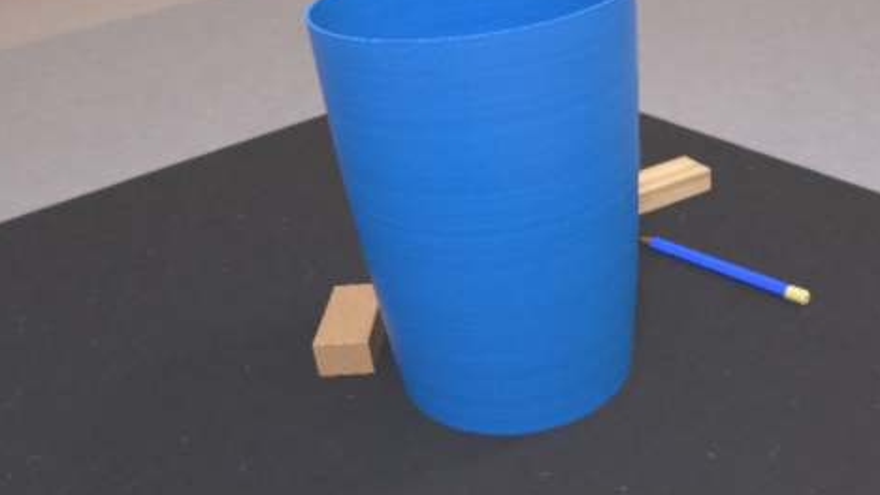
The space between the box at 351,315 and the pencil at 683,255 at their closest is 16 cm.
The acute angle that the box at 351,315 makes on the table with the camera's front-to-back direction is 11 degrees.
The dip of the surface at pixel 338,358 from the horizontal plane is 90 degrees.
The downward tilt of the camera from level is 29 degrees.
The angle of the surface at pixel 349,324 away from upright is 90 degrees.
